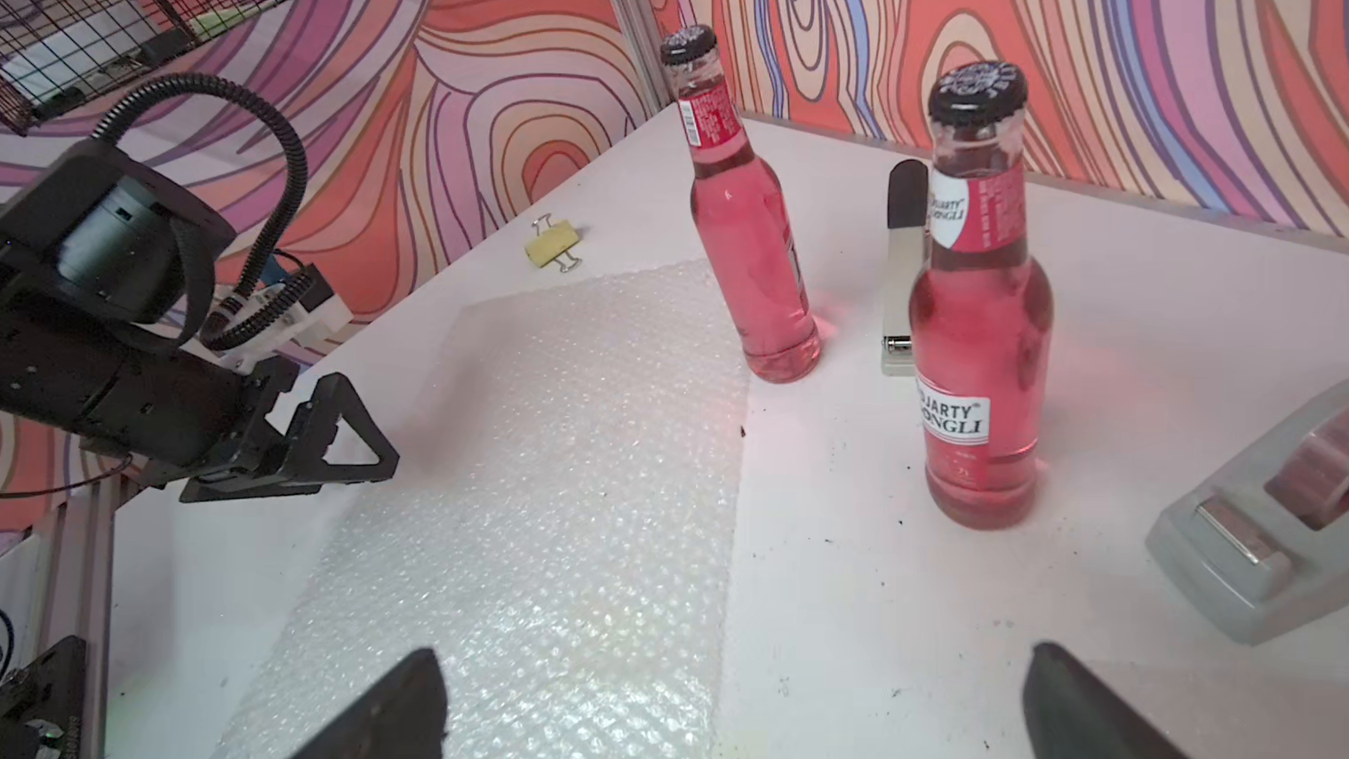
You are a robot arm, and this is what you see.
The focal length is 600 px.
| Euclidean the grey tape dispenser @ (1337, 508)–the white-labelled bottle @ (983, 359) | 15.9 centimeters |
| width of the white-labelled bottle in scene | 5.2 centimeters |
